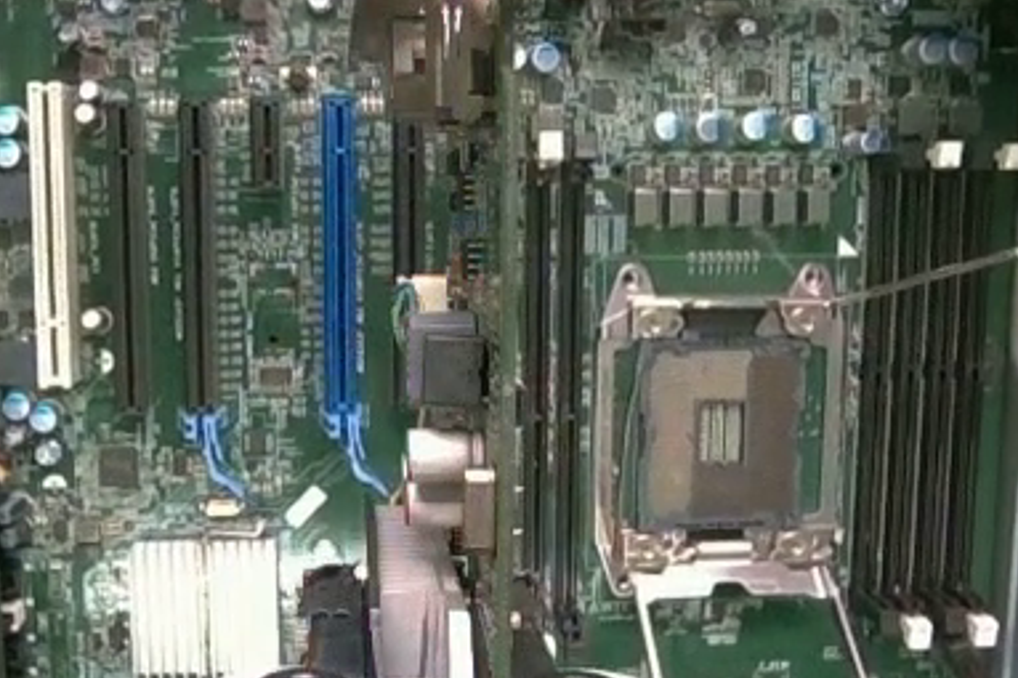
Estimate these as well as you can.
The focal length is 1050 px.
> How wide should I open the fingers to get around the square processor socket located at 718,434? A rough figure will do.
Something like 2 inches.
> Give me the range from the camera to the square processor socket located at 718,434. A rough figure will do.
Its depth is about 13 inches.
